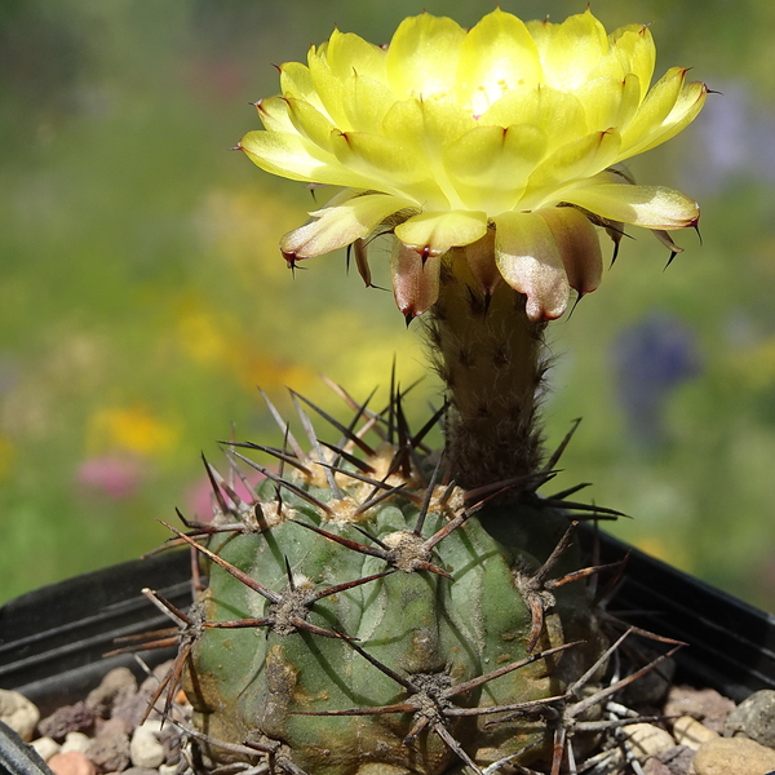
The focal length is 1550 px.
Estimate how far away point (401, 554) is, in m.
0.165
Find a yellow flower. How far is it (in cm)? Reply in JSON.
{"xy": [478, 150], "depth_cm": 15.0}
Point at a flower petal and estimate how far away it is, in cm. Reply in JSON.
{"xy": [637, 204], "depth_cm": 15.7}
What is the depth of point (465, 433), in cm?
17.9
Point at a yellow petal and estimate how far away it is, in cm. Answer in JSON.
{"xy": [340, 225], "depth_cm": 15.8}
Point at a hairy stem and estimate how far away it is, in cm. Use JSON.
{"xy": [486, 375], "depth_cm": 17.3}
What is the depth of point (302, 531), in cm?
17.3
